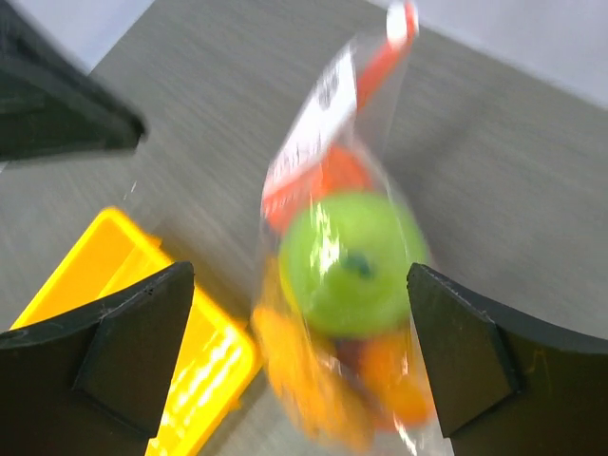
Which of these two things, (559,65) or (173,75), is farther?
(173,75)

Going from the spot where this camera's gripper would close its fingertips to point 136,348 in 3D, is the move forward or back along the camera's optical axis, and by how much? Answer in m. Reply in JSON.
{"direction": "back", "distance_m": 0.049}

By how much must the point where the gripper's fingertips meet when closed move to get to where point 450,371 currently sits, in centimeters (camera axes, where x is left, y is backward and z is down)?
(-4.4, 4.3, 2.3)

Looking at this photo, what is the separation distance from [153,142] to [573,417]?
1.710 feet

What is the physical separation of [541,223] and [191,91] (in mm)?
439

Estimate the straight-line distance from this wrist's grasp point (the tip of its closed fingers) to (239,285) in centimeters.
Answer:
25.4

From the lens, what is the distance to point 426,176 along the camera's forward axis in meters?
0.358

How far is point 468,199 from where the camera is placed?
1.111 ft

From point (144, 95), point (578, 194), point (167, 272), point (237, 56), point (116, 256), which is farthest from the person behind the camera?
point (144, 95)

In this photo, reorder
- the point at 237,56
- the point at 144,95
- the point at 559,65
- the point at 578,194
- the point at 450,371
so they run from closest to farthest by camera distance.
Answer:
1. the point at 450,371
2. the point at 578,194
3. the point at 559,65
4. the point at 237,56
5. the point at 144,95

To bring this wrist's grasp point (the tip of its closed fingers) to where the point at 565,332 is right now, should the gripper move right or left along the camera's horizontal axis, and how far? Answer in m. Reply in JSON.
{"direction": "right", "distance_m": 0.059}

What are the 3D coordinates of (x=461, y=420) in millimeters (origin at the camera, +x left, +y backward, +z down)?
(-42, -99, 52)

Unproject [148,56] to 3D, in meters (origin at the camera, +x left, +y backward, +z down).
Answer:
(0.235, -0.552, -0.256)

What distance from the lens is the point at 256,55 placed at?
478 mm

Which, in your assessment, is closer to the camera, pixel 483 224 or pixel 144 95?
pixel 483 224

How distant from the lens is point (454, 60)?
383 millimetres

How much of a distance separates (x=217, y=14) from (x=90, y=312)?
54.8 centimetres

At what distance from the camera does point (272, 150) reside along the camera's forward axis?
1.399 feet

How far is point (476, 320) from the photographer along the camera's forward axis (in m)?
0.090

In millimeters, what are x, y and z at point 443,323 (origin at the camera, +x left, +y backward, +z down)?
(-41, -111, 29)

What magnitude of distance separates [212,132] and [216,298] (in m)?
0.208

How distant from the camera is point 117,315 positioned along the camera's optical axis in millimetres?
90

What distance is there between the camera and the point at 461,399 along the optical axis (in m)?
0.099

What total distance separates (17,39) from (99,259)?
333 mm

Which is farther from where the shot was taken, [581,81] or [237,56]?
[237,56]

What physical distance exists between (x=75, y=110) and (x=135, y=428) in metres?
0.122

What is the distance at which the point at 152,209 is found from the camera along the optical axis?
46.2 cm
